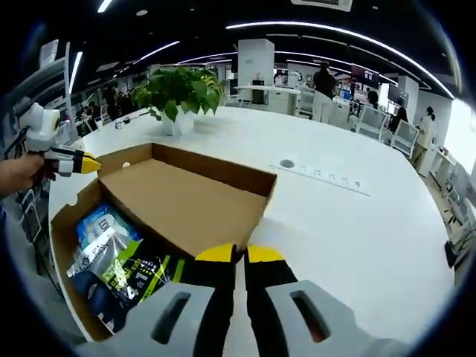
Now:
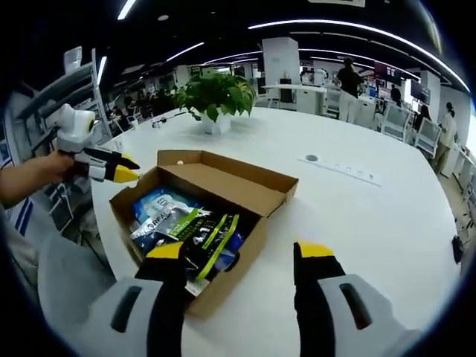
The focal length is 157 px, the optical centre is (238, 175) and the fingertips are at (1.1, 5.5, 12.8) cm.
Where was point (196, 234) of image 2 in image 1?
[131, 283]
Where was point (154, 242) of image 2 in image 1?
[88, 286]
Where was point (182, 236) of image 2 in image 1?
[115, 284]
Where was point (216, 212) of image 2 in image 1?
[156, 249]
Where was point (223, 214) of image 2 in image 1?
[165, 255]
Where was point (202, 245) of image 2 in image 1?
[138, 300]
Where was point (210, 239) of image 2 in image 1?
[149, 290]
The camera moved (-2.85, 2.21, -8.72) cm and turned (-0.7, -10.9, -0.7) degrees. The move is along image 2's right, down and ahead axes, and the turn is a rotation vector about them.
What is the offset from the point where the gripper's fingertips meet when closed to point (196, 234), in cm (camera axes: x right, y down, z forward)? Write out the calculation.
Match in image 1: (131, 283)
Lens distortion: too large to triangulate
Estimated depth ~ 21.3 cm
Right of the camera ~ -6.2 cm
Down from the camera ~ 8.7 cm
From the fingertips = (right, down, depth) - fingertips = (-6.2, 8.7, 21.3) - (1.1, 5.5, 12.8) = (-7.3, 3.2, 8.5) cm
Between the fingers? no
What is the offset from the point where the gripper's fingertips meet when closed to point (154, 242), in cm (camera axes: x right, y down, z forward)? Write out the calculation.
Match in image 1: (88, 286)
Lens distortion: too large to triangulate
Estimated depth ~ 19.6 cm
Right of the camera ~ -12.7 cm
Down from the camera ~ 10.1 cm
From the fingertips = (right, down, depth) - fingertips = (-12.7, 10.1, 19.6) - (1.1, 5.5, 12.8) = (-13.8, 4.6, 6.8) cm
Between the fingers? no
